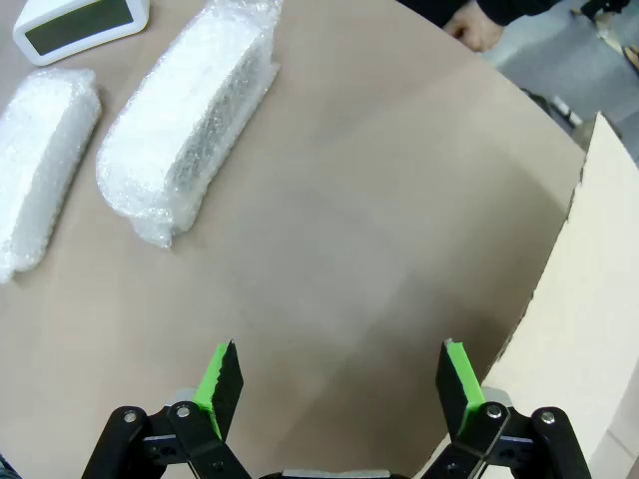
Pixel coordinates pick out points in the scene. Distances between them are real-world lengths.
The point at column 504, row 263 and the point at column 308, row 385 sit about 18.3 centimeters from each other.
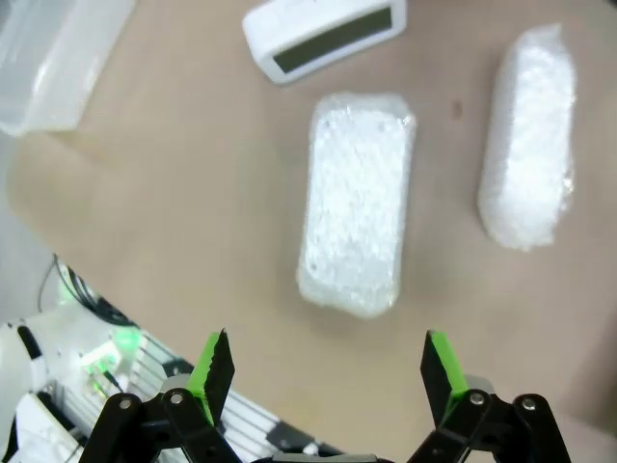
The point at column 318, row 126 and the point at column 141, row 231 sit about 24.1 centimeters from each other.
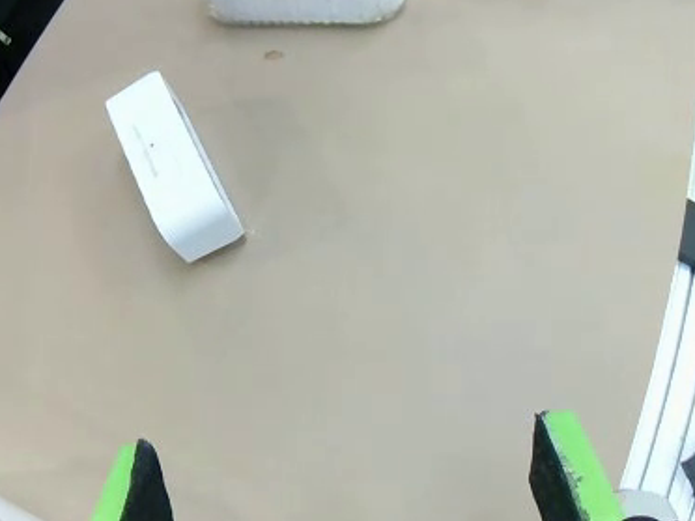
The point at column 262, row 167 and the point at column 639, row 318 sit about 30.6 centimeters from each other.
